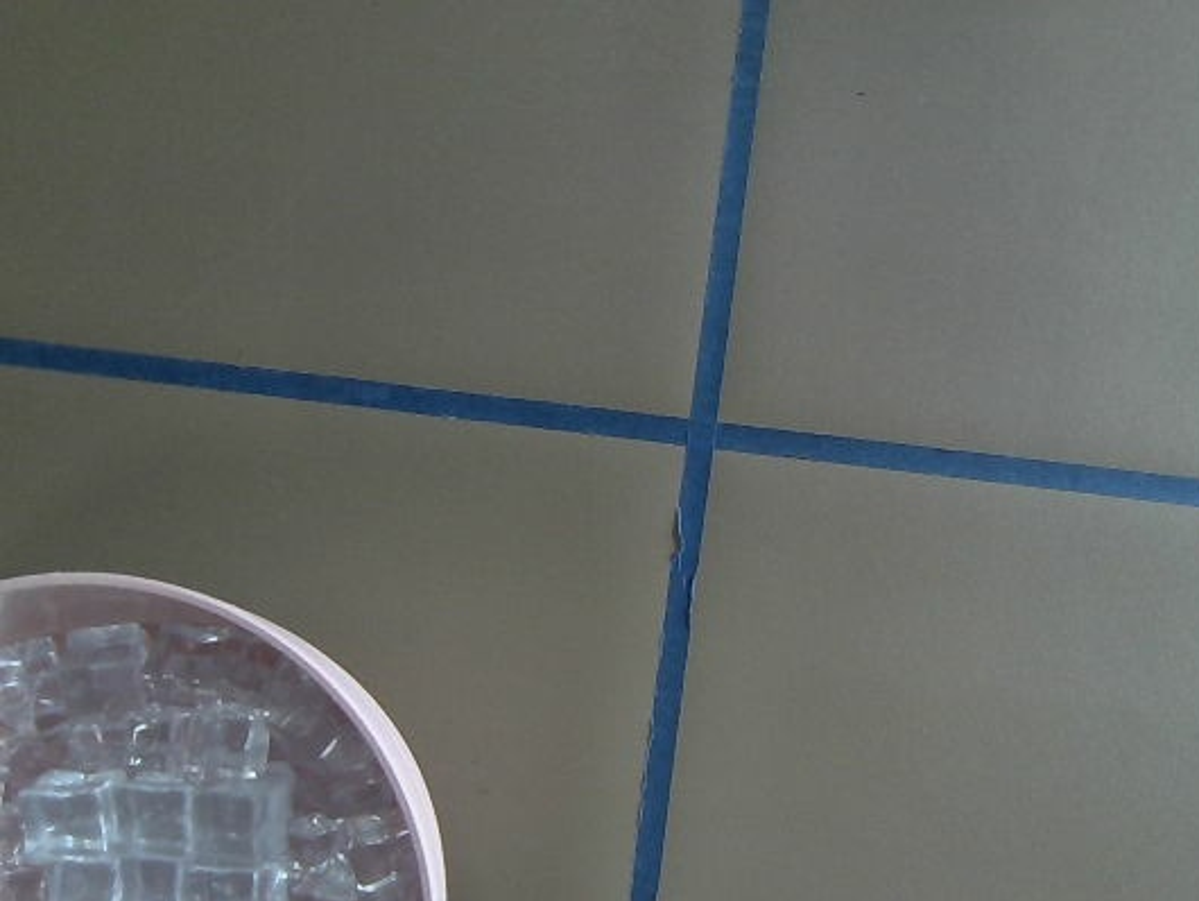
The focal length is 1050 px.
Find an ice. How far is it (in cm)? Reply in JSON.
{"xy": [68, 809], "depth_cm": 32.2}
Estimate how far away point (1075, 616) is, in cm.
38.5
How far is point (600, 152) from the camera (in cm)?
38.9
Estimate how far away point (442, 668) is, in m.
0.39
